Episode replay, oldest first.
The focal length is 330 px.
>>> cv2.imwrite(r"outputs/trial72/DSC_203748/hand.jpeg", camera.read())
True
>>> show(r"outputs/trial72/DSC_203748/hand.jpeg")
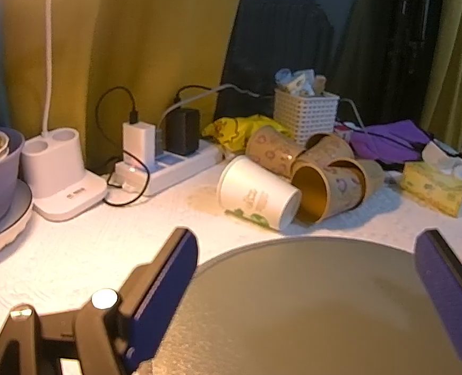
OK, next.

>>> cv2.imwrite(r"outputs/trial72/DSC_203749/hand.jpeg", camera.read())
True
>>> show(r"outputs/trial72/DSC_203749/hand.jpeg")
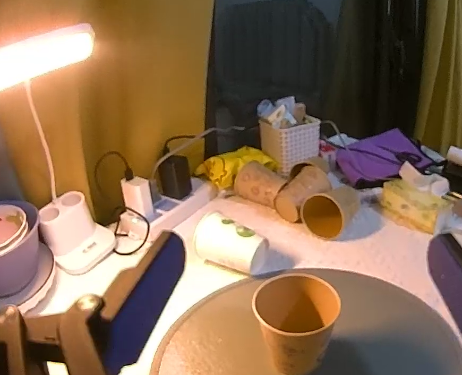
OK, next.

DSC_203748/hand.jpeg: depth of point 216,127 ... 542 mm
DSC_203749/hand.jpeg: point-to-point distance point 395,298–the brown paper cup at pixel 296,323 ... 129 mm
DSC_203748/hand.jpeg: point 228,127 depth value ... 528 mm
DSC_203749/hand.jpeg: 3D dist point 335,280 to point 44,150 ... 403 mm
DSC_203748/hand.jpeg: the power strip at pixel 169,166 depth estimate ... 450 mm
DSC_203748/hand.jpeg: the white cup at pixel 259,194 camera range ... 353 mm
